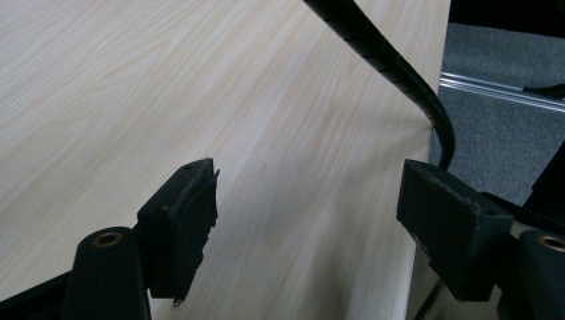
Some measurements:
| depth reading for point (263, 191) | 6.7 inches |
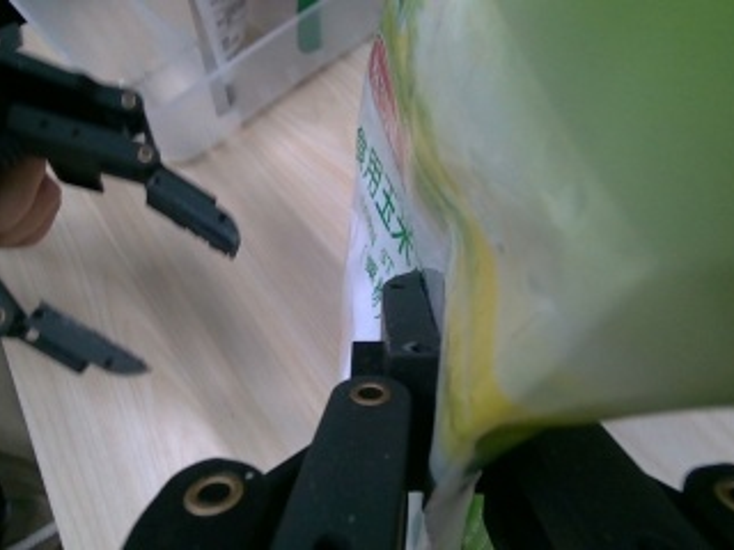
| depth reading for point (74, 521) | 9.1 inches |
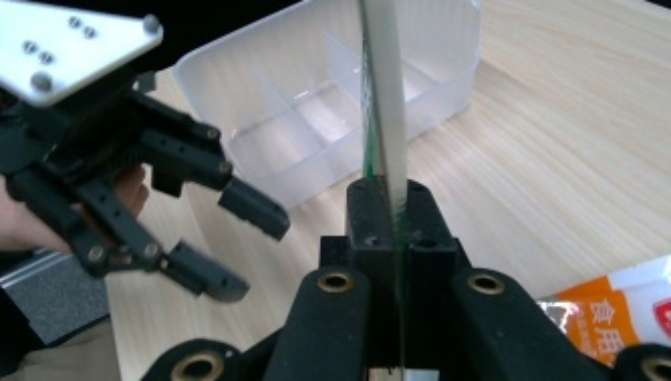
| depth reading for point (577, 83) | 15.7 inches |
